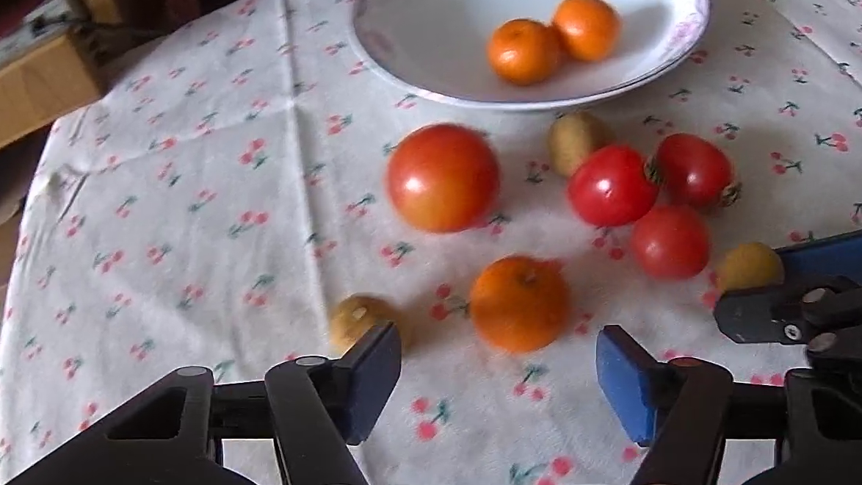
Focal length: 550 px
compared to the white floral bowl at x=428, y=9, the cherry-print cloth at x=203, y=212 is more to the left in this shot.
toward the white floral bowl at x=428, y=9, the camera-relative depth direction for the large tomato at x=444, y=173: farther
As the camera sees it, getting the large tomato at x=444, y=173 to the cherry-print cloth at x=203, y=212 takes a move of 4.7 inches to the left, 0.6 inches down and 1.5 inches forward.
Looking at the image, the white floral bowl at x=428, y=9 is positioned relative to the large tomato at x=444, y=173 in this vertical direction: up.
